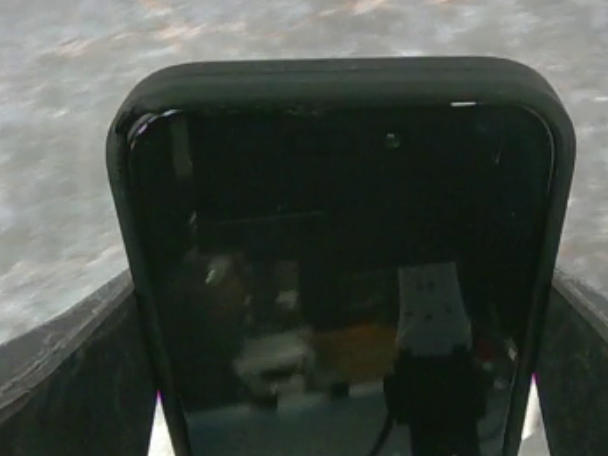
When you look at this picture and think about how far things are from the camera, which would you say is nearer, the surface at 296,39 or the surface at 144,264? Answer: The surface at 144,264.
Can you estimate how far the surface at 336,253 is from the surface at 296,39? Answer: ~30.4cm.
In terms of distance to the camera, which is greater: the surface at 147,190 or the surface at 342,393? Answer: The surface at 342,393.
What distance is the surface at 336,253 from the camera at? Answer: ~11.8cm.
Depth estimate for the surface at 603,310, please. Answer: ~10.9cm.
